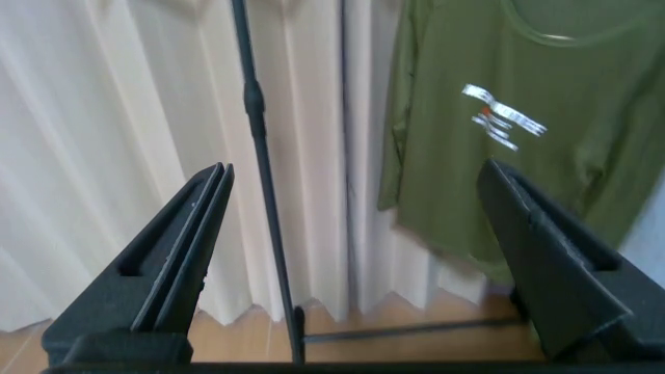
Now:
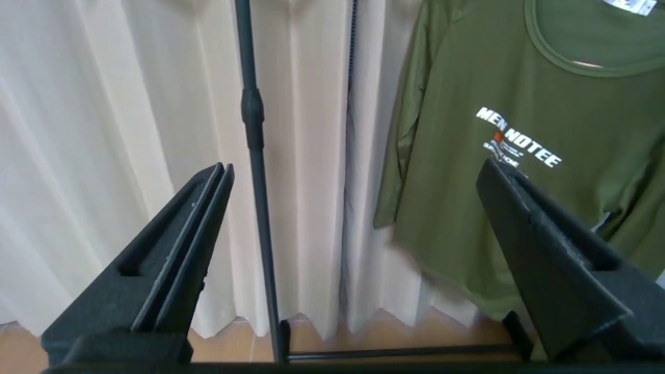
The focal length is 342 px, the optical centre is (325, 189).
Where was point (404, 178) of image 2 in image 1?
[402, 160]
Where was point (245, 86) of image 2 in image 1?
[246, 79]
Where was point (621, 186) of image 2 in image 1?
[599, 148]
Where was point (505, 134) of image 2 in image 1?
[493, 108]
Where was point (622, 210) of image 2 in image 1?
[602, 172]
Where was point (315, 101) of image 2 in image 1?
[313, 92]
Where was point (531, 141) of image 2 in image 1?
[517, 113]
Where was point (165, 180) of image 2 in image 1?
[178, 172]
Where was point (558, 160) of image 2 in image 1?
[543, 129]
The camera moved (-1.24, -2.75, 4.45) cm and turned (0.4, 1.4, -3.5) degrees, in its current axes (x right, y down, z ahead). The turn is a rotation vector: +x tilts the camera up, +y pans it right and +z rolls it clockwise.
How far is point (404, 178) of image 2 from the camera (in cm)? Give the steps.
In image 1: (402, 160)
Lens distortion: small
Corrected for the turn = (402, 160) rotated by (-0.4, -1.4, 3.5) degrees = (395, 167)
Shift in y = 167 - 178 = -11 px
Pixels from centre = 167 - 189 = -22 px
Depth = (focal length · move down - pixels from centre · move ahead) / shift = (342 · (-2.75) - (-22) · 4.45) / (-11) = (-940.5 - (-97.9)) / (-11) = -842.6 / (-11) = 76.6 cm
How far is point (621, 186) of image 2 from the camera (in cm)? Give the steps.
In image 1: (599, 148)
Lens distortion: too large to triangulate
Depth by eye ≈ 45.4 cm
